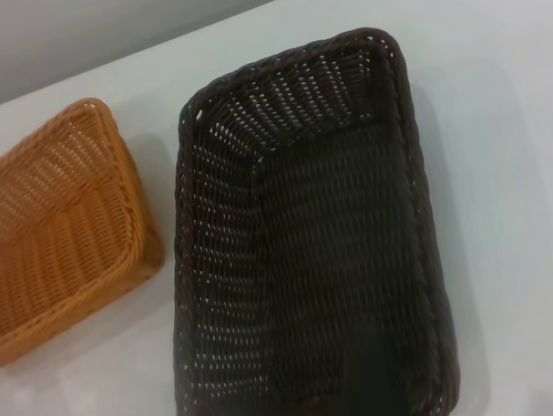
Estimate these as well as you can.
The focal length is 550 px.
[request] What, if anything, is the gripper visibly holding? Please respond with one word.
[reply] Nothing
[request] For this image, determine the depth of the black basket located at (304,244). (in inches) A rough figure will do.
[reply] 20
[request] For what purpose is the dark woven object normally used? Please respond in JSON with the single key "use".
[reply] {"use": "holding or storing items"}
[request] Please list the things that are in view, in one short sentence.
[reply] A black woven basket and an orange-brown woven basket are on a white surface.
